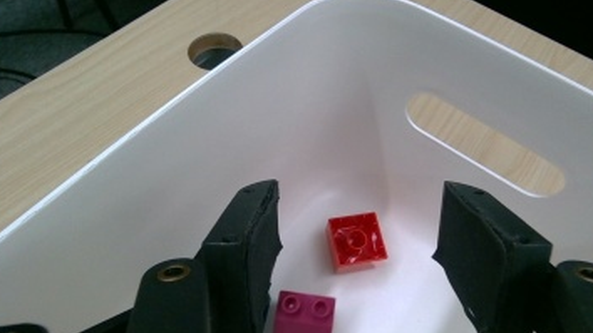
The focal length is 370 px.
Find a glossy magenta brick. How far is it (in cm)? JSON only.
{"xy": [304, 310], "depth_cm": 19.9}
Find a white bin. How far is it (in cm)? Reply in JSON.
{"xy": [292, 116], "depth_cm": 17.9}
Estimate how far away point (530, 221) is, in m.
0.191
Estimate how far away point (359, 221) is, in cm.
23.6
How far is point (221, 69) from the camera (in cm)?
12.1
